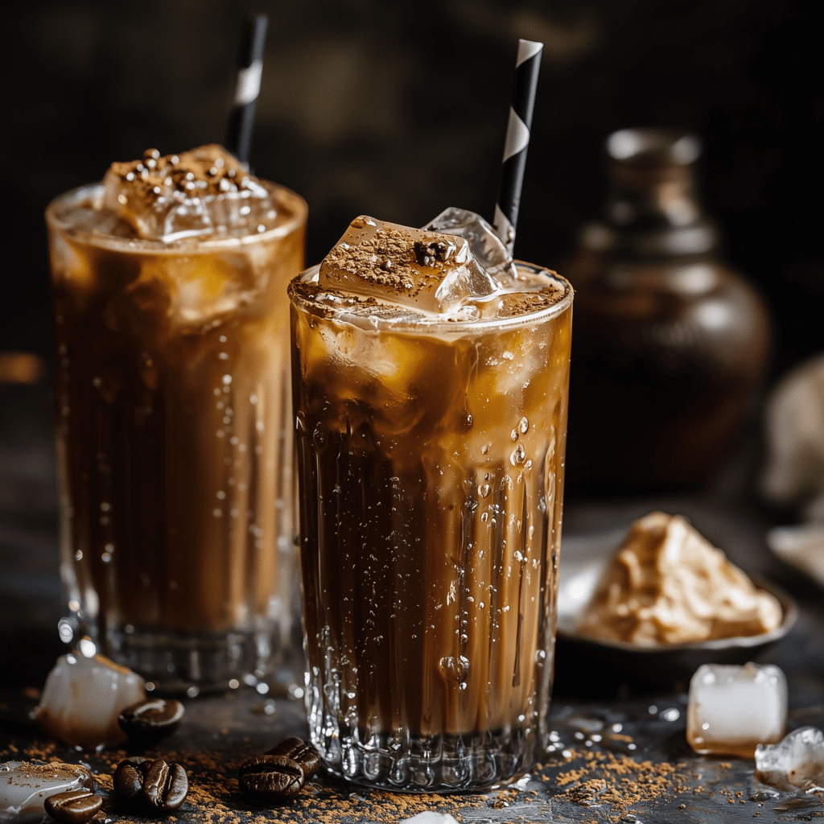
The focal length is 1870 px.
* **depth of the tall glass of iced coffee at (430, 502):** 0.436 meters
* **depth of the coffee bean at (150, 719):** 0.471 meters
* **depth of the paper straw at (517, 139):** 0.449 meters
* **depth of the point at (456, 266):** 0.431 meters
